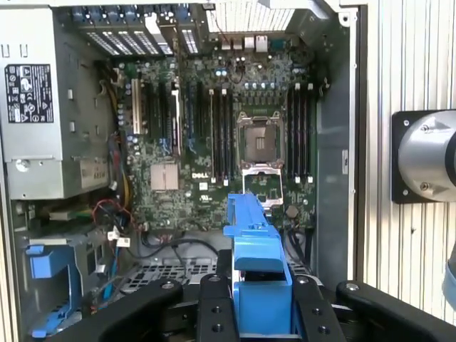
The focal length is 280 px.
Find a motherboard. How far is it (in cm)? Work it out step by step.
Pixel: (216, 125)
Edges: (125, 139), (315, 133)
Span in pixels = sqrt((315 - 125)^2 + (139 - 133)^2) = 190 px
Actual span ≈ 31.0 cm
Distance = focal length * actual span / span in pixels = 280 * 31.0 / 190 = 45.7 cm
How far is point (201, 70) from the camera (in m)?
0.456
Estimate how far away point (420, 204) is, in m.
0.509
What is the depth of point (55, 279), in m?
0.397
